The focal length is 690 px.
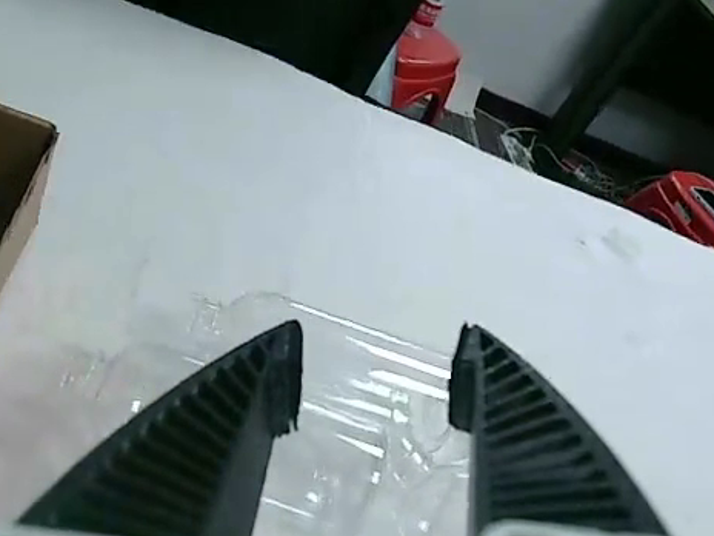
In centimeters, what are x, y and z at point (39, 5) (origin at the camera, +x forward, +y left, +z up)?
(45.0, 21.1, 17.4)

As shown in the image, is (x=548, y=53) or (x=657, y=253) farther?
(x=548, y=53)

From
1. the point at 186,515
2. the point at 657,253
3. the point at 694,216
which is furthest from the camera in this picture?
the point at 694,216

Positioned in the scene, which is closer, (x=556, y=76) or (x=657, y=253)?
(x=657, y=253)

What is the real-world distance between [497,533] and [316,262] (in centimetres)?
31.3

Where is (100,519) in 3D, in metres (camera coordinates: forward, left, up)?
(0.085, 0.031, -0.030)

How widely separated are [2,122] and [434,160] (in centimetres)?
33.4

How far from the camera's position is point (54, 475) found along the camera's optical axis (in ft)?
0.816

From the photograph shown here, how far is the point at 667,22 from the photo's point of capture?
1907mm

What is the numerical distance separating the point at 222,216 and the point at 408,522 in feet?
0.610

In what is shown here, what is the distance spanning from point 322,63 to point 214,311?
40.3cm

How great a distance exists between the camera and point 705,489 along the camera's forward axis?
0.404 meters

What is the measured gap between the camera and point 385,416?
33.4cm

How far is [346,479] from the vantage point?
0.300 metres

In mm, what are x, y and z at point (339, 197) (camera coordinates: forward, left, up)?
(444, 11, 45)

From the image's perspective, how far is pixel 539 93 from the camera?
2.256 metres

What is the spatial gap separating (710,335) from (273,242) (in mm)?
349

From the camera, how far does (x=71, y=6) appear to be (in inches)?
18.30

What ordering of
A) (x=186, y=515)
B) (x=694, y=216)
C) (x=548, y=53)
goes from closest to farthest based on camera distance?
(x=186, y=515) → (x=694, y=216) → (x=548, y=53)

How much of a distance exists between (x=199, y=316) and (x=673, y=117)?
2213 mm

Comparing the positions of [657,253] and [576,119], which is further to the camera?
[576,119]

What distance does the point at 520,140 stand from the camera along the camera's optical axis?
7.346 feet

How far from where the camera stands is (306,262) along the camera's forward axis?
0.386 metres
